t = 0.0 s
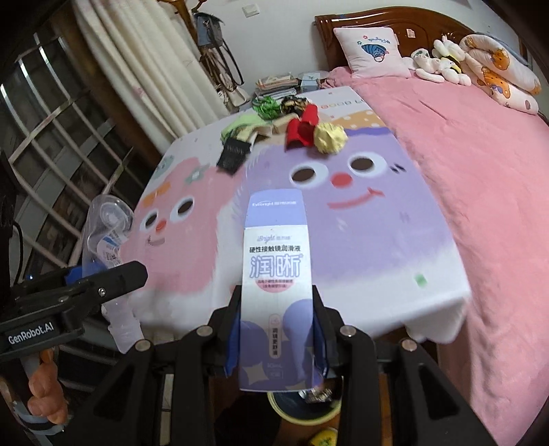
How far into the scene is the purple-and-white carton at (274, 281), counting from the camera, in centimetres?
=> Estimated at 10.0 cm.
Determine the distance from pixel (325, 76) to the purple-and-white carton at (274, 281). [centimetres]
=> It's about 131.3 cm.
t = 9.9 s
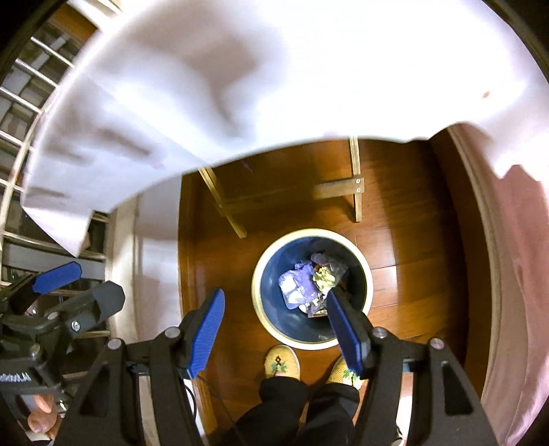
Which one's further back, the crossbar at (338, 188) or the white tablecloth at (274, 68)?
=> The crossbar is the more distant one.
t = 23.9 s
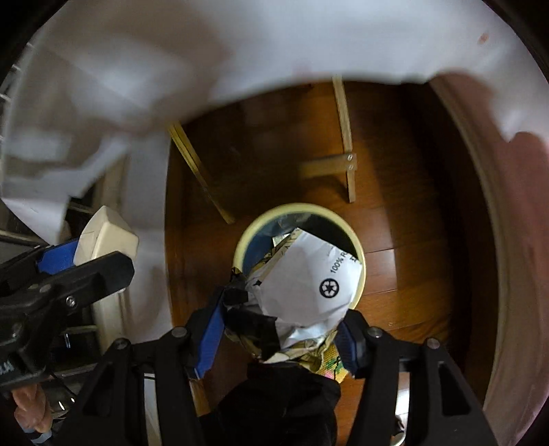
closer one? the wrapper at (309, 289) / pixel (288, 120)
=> Closer: the wrapper at (309, 289)
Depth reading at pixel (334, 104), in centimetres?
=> Approximately 64.7 cm.
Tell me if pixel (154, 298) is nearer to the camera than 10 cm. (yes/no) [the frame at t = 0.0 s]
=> no
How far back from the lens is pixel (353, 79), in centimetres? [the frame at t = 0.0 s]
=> Roughly 82.0 cm from the viewpoint.
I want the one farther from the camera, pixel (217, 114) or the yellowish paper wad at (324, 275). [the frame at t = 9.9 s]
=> My answer is the yellowish paper wad at (324, 275).
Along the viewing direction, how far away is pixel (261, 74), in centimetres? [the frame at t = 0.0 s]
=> 110.2 cm, roughly.
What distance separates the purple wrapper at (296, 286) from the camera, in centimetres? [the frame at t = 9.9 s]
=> That's 52.3 cm.
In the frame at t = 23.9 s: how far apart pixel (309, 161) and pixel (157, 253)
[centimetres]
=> Best guess: 54.6 cm.
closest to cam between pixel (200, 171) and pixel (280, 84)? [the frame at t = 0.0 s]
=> Pixel (200, 171) sits closer.
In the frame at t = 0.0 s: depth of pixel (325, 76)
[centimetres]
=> I'd estimate 94.6 cm.
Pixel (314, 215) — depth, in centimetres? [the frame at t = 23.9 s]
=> Around 38.1 cm.
